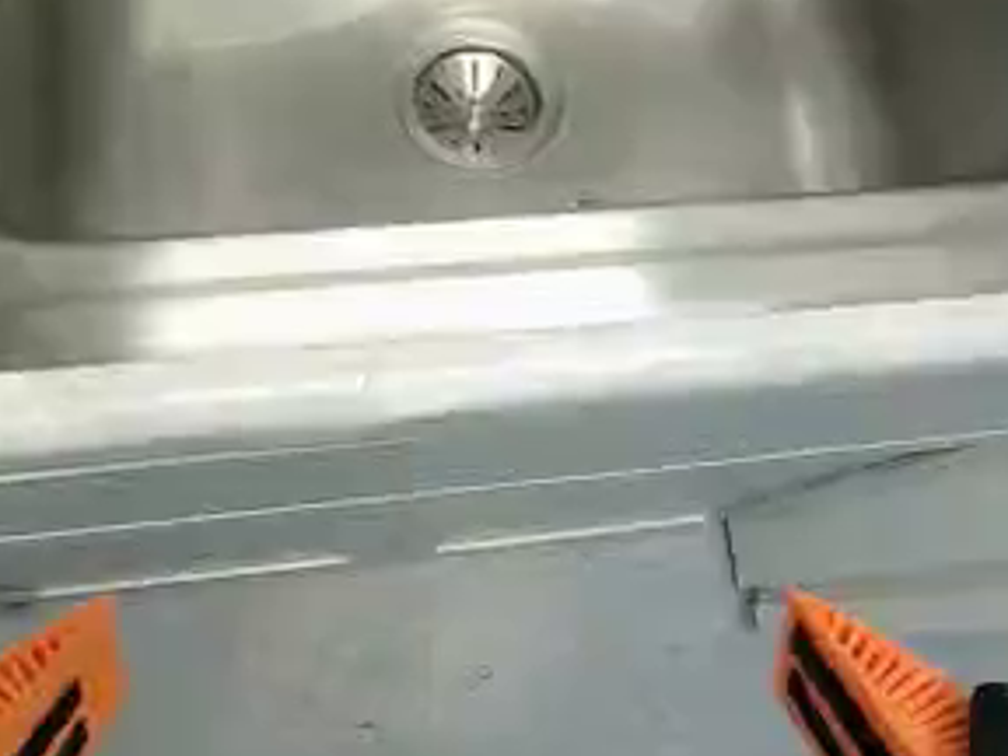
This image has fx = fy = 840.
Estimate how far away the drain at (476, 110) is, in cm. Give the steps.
Actual size ≈ 9.1 cm
Edges: (438, 53), (514, 167)
Apparent size = √((514 - 438)² + (167 - 53)²) = 137 px
Distance = focal length × actual size / apparent size = 840 × 9.1 / 137 = 55.8 cm
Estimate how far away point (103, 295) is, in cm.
28.0
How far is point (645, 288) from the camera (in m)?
0.296
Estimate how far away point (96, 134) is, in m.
0.501
